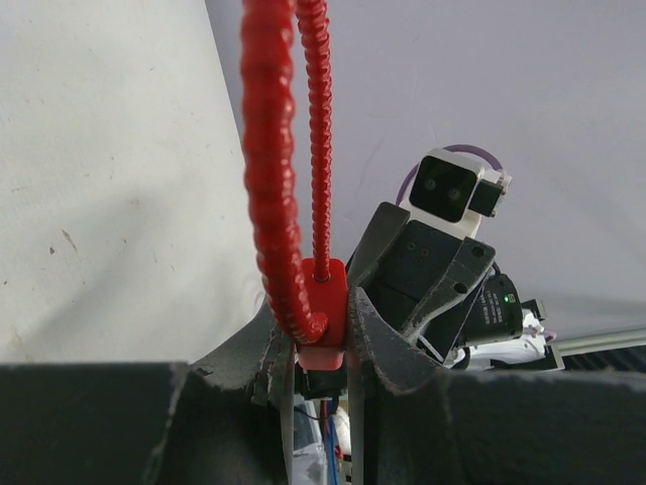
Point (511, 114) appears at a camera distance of 27.6 in.
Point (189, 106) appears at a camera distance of 18.5 in.
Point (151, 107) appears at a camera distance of 14.6 in.
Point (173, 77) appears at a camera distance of 17.2 in.
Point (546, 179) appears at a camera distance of 29.1 in.
